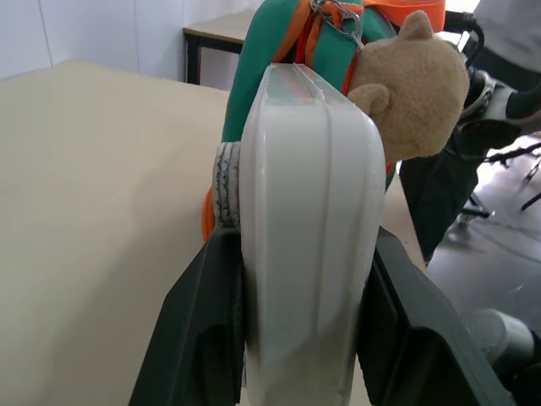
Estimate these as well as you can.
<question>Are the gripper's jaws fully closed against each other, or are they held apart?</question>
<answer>Held apart, around an object</answer>
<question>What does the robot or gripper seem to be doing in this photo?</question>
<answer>Gripping a white object above a table</answer>
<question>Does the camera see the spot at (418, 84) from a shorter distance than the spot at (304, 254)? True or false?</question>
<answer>False</answer>
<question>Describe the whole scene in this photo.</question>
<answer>Two dark gripper fingers hold a glossy white object with rounded edges in front of a pale tabletop. Behind it are a green and orange item with a metal clasp and a fuzzy brown thing with rounded, ear-like bumps. White wall panels, another table and a grey floor with dark equipment can be seen in the background.</answer>
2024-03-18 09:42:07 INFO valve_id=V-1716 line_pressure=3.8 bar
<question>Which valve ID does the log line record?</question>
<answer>The log line records valve ID V-1716.</answer>
